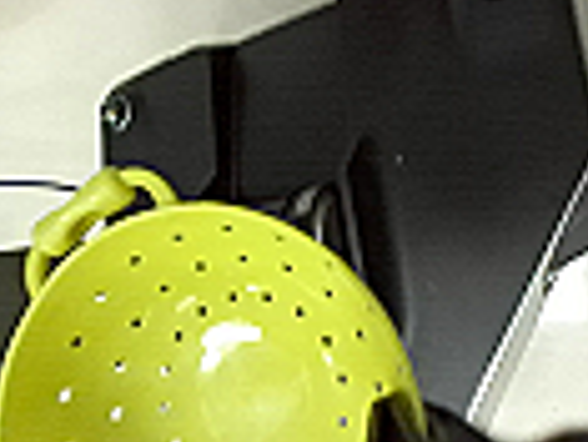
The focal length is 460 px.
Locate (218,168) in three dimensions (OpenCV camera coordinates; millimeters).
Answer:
(-96, -68, 596)

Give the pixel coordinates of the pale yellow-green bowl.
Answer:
(208, 344)

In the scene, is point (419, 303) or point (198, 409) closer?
point (198, 409)

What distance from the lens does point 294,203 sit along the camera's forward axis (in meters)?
0.42

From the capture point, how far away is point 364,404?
0.14 meters

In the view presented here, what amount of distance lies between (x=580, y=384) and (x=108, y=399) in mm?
698

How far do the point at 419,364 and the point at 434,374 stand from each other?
16 millimetres

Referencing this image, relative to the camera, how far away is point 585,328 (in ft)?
2.04

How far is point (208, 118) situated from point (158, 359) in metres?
0.49

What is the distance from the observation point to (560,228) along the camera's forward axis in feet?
1.19

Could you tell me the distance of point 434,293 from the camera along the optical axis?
0.41m

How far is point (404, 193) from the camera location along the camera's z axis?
43.7 cm

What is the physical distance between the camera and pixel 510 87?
1.300 feet

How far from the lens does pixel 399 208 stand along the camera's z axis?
0.44m

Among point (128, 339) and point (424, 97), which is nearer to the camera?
point (128, 339)

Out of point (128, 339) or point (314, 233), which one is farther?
point (314, 233)

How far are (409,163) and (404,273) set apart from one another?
108 millimetres

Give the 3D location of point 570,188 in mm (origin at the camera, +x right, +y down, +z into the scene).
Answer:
(232, -28, 362)
